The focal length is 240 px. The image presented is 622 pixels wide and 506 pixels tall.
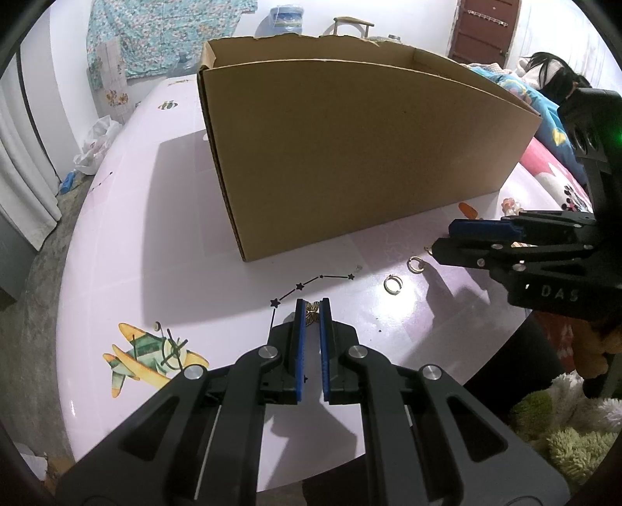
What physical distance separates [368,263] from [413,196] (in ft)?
0.190

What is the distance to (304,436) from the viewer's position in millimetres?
89

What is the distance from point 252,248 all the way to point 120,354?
10.9 cm

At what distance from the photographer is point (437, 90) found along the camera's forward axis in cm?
8.2

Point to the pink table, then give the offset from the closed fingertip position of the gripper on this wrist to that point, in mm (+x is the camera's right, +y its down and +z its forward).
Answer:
(175, 252), offset (-93, -31, 13)

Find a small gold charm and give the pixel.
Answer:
[311,311]

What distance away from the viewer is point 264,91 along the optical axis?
6.6 cm

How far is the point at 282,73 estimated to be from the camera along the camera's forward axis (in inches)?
2.45

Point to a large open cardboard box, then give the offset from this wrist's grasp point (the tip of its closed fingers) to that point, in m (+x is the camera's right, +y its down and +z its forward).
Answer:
[350, 148], offset (0.017, -0.079, -0.031)

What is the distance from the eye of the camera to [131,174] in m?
0.190

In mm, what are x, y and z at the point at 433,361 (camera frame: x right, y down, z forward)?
(69, 66, 114)

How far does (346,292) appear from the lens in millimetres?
138

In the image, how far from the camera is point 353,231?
0.533 feet

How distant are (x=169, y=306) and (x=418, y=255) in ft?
0.545

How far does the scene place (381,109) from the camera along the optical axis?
3.35 inches

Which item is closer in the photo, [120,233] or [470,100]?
[470,100]

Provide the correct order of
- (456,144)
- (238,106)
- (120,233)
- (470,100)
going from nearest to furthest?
(238,106) < (470,100) < (456,144) < (120,233)

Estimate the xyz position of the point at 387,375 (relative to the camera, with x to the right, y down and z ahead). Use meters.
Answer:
(0.024, 0.040, 0.065)

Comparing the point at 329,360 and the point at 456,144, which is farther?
the point at 456,144

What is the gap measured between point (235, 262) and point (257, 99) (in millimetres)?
100
